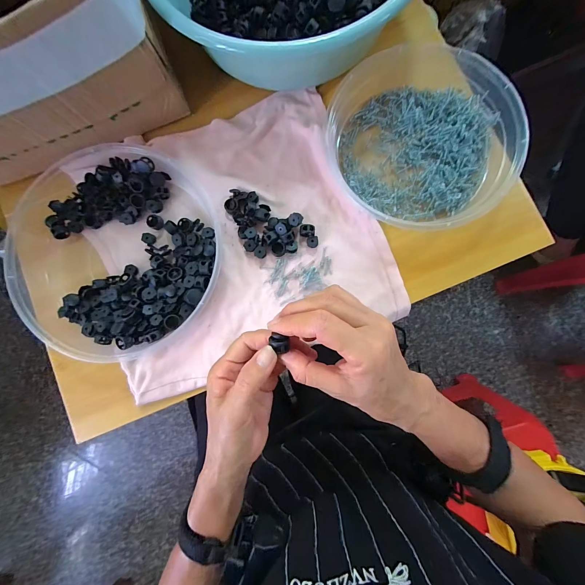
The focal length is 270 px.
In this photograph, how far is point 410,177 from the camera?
316 mm

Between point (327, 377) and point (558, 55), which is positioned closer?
point (327, 377)

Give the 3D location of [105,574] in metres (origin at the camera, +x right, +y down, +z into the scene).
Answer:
(-0.556, 0.839, 0.807)

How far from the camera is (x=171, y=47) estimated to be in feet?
0.999

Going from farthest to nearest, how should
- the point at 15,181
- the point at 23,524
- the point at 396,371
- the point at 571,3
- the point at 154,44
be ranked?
the point at 23,524
the point at 571,3
the point at 15,181
the point at 154,44
the point at 396,371

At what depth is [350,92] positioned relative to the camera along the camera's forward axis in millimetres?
302

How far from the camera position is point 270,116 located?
1.082ft

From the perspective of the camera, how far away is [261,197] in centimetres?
32.3

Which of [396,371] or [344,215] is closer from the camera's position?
[396,371]

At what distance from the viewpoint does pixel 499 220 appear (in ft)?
1.001

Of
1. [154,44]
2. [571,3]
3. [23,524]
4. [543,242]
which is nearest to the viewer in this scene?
[154,44]

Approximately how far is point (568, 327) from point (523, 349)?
0.140 metres

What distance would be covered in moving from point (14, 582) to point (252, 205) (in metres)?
1.276

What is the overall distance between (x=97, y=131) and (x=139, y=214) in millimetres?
99

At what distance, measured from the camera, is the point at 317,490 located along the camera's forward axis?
0.314 meters

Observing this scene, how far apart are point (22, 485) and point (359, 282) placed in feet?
3.857

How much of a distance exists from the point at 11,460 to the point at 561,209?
70.81 inches

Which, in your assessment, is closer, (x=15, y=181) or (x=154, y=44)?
(x=154, y=44)

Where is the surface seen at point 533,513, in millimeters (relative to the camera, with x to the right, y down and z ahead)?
(213, 196, 240)

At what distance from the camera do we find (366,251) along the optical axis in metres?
0.312

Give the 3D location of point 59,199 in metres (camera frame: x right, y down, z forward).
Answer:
(-0.276, -0.110, 0.322)

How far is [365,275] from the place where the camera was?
31.1cm

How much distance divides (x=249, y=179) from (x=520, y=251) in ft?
1.050
